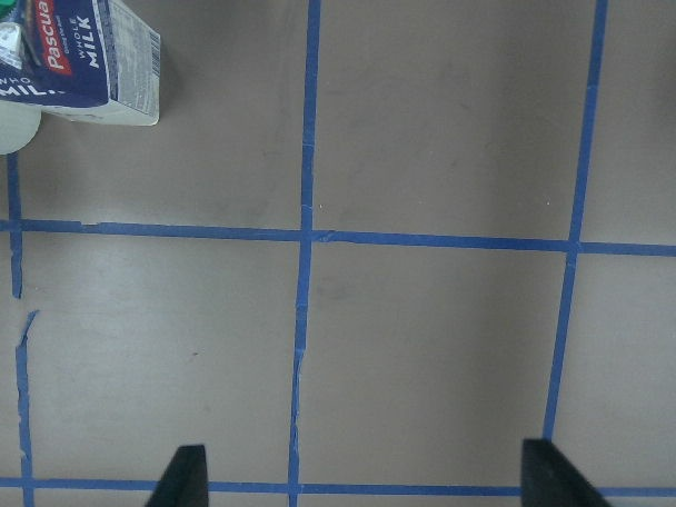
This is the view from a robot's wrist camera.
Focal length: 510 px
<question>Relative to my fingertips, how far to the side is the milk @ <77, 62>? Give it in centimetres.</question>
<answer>Just about 15.3 cm left.</answer>
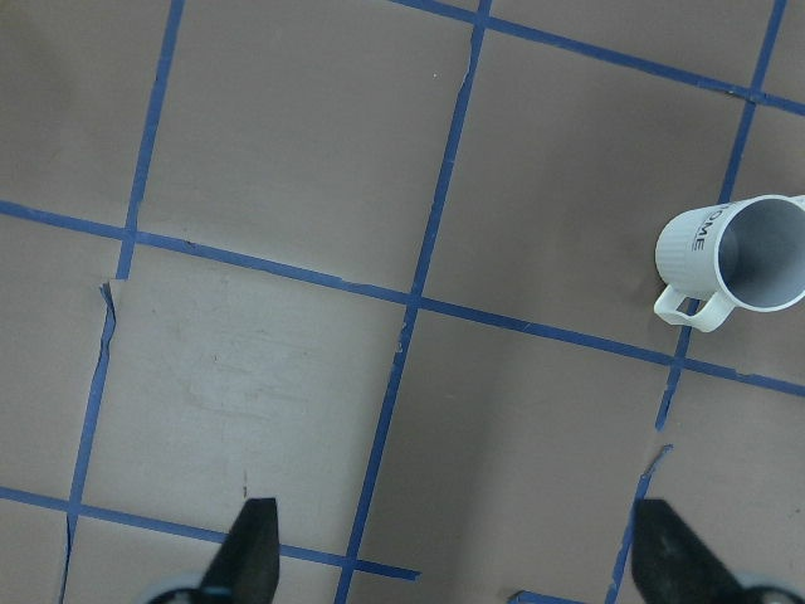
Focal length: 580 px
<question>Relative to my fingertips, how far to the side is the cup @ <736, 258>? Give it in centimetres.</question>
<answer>Just about 27.3 cm right.</answer>
